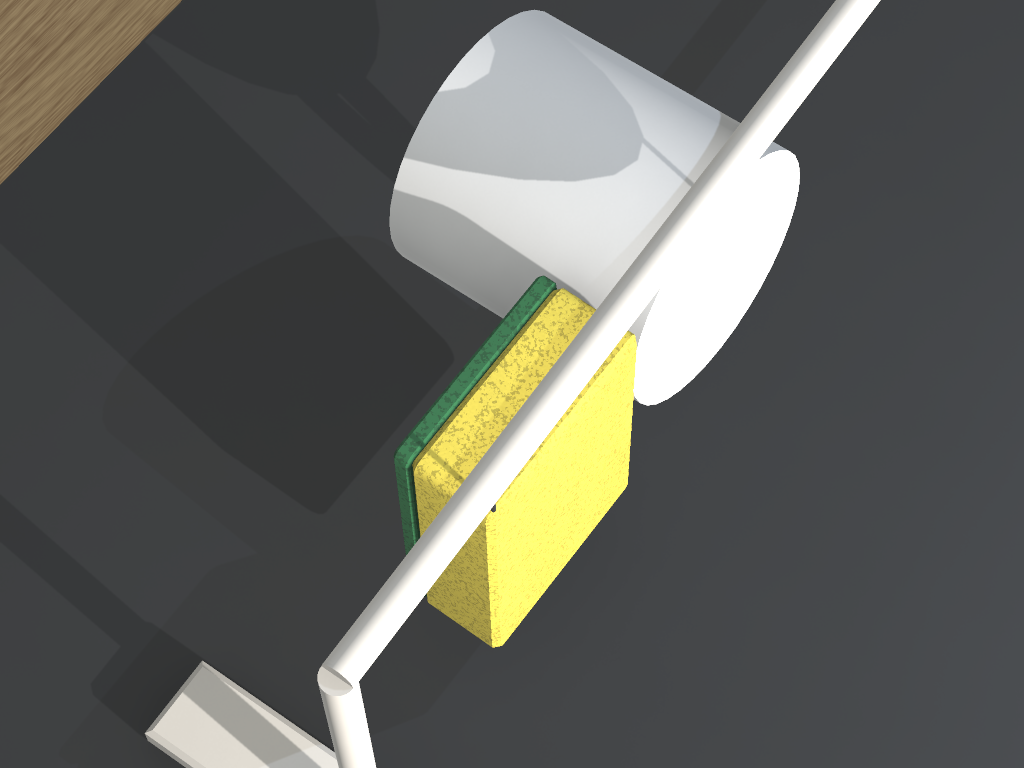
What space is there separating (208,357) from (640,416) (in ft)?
0.49

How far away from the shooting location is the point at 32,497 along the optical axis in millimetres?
965

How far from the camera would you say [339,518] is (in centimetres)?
96.0

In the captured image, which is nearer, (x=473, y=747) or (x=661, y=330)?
(x=661, y=330)

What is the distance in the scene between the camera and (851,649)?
93.8 centimetres

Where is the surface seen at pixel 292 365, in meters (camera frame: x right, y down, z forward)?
(-0.075, -0.006, 0.983)

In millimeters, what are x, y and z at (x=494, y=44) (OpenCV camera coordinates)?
(-5, -102, 864)

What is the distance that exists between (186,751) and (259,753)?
0.02 m

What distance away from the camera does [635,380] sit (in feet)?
2.80

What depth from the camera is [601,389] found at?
824 millimetres

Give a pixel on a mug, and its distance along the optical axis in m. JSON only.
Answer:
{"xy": [584, 191], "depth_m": 0.839}

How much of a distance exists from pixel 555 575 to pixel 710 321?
0.10 meters

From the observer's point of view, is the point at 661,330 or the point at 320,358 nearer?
the point at 661,330

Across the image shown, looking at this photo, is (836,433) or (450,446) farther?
(836,433)

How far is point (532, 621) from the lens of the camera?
944 millimetres

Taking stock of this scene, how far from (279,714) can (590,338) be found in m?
0.20

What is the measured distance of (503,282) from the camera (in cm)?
86.1

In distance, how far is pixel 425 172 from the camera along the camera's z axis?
33.87 inches
